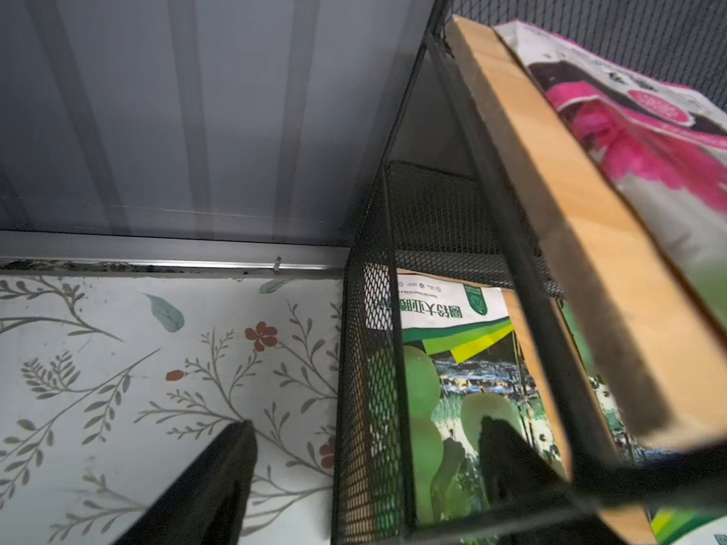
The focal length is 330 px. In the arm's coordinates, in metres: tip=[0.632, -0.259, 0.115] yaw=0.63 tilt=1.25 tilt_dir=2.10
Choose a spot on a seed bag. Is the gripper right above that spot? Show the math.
Seed bag: pixel (453, 364)
Spot straight below the gripper: (306, 501)
Offset right in the picture ~ 0.088 m
Offset up in the picture ~ 0.071 m
Picture right, in the arm's axes = (cos(yaw), sin(yaw)) = (cos(0.63), sin(0.63)) = (0.808, 0.589)
Picture up, in the arm's axes = (-sin(yaw), cos(yaw)) = (-0.589, 0.808)
Move = offset right * picture right + offset up * picture up = 0.088 * (0.808, 0.589) + 0.071 * (-0.589, 0.808) = (0.029, 0.109) m
New position = tip + move = (0.632, -0.259) + (0.029, 0.109) = (0.661, -0.150) m
Length of the move = sqrt(0.029**2 + 0.109**2) = 0.113 m
Lined up (within 0.02 m)? 0.113 >= 0.02, so no
